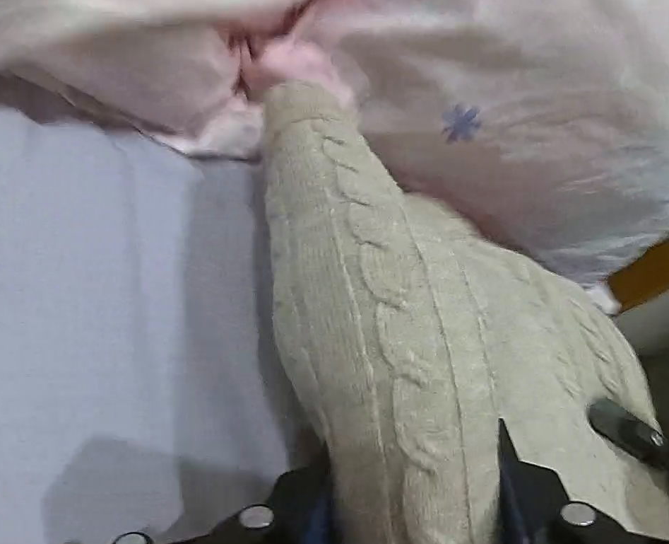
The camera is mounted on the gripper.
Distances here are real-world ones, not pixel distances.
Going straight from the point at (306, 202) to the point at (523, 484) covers 9 cm.
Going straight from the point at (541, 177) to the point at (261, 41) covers 20 cm.
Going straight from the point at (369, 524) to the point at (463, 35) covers 22 cm.
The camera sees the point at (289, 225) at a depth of 13 cm.
